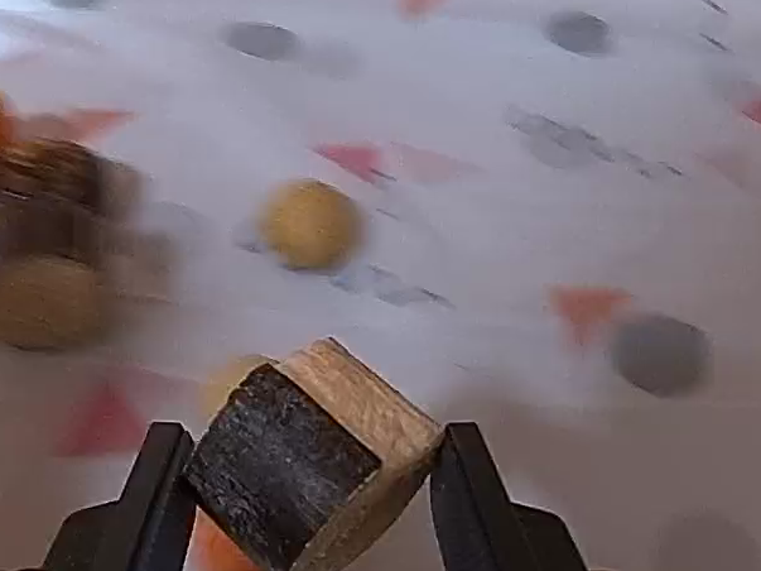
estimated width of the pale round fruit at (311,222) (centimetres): 3
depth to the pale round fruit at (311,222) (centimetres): 23
